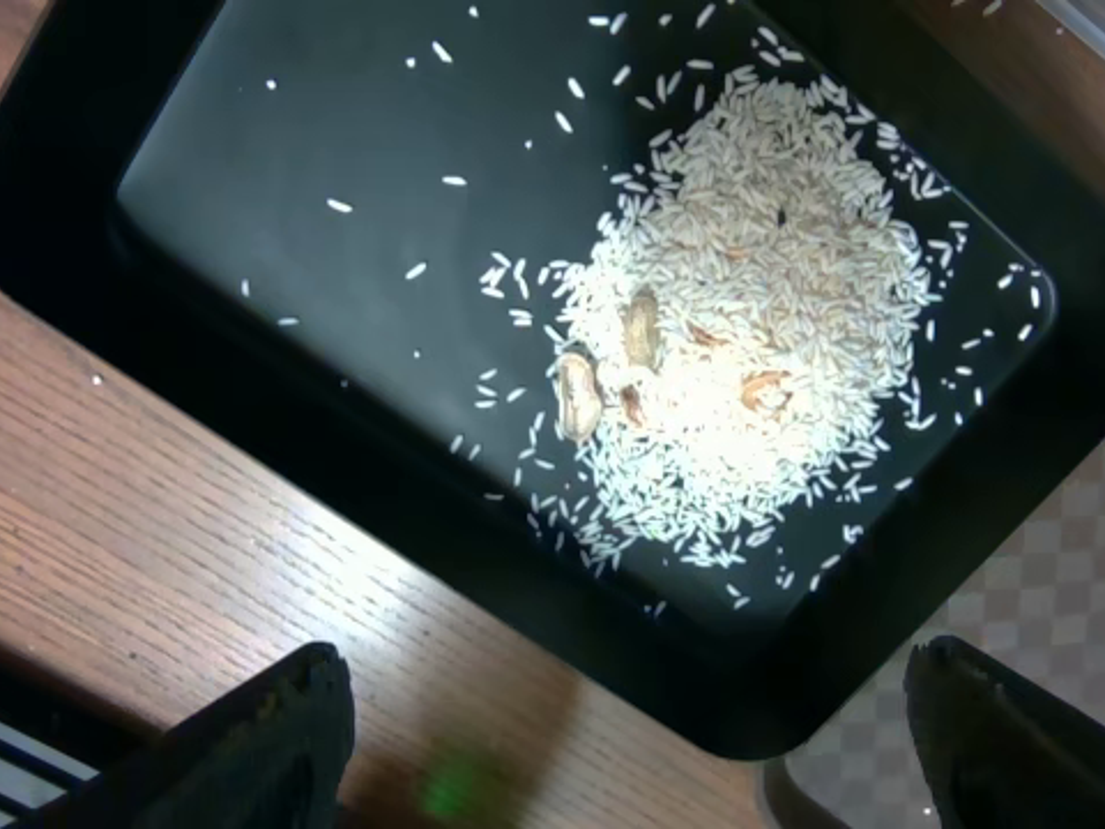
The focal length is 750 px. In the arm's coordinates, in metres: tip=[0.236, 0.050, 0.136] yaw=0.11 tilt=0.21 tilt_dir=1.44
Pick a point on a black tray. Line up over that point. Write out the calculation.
Black tray: at (125, 217)
Spot straight below the gripper: (599, 407)
Error right in the picture ≈ -0.139 m
Error up in the picture ≈ 0.056 m
Picture right, in the arm's axes = (cos(yaw), sin(yaw)) = (cos(0.11), sin(0.11)) = (0.994, 0.110)
Picture up, in the arm's axes = (-sin(yaw), cos(yaw)) = (-0.110, 0.994)
Move = error right · picture right + error up · picture up = -0.139 · (0.994, 0.110) + 0.056 · (-0.110, 0.994) = (-0.144, 0.040) m
Goal = tip + move = (0.236, 0.050) + (-0.144, 0.040) = (0.092, 0.090) m
Distance to move = √((-0.144)² + 0.040²) = 0.149 m
Lined up before the move (within 0.02 m)? 0.149 ≥ 0.02, so no
